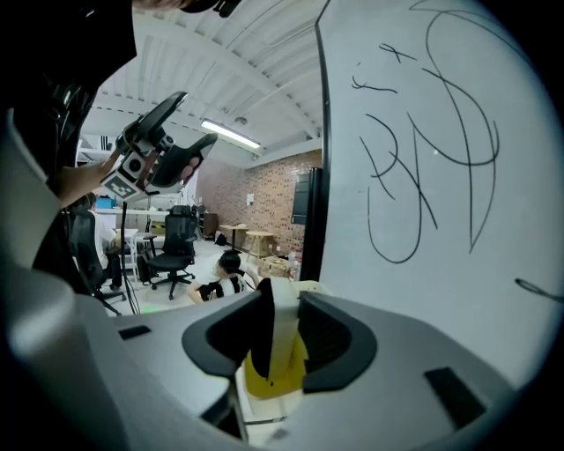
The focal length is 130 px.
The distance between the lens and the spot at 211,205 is 539.5 cm.
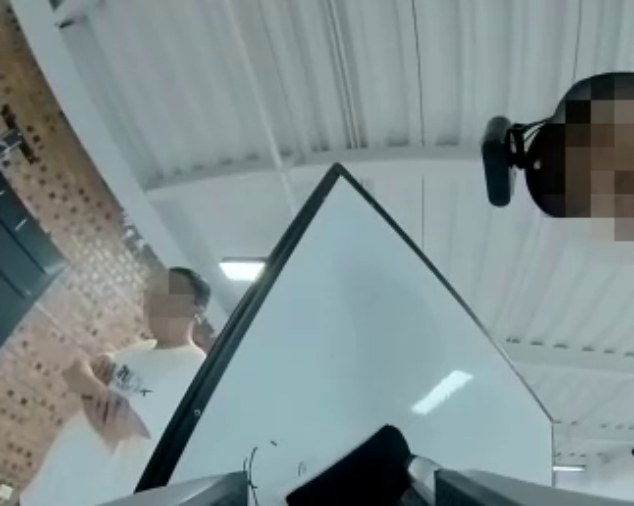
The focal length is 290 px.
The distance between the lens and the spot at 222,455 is 21.4 cm.
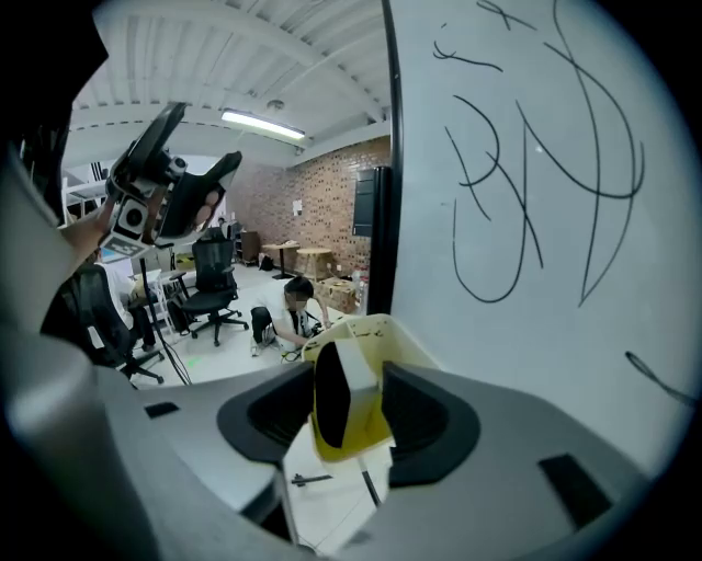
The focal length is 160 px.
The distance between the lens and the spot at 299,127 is 227.6 cm.
